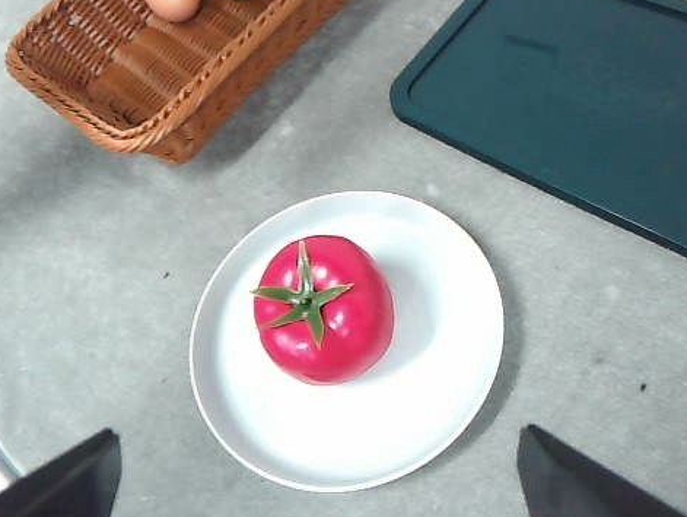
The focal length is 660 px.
is the camera less than 70 cm away from the plate at (x=441, y=380)
Write 1 for yes and 0 for no.
1

Depth of point (x=420, y=370) from the viewer? Report lengths in cm. Leave out the unit.
37.0

I'm trying to tell which is farther from the camera, point (x=403, y=98) or point (x=425, y=320).
point (x=403, y=98)

What distance is point (x=563, y=120) from the camera at? Report lengths in cm. Leave out the unit.
42.6

What's the depth of point (x=219, y=64) in this frame? Report lengths in cm. Leave out the unit.
44.7

